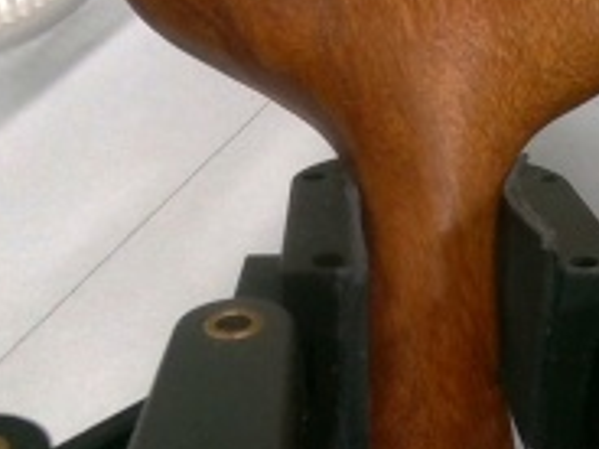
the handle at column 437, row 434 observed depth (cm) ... 9.3
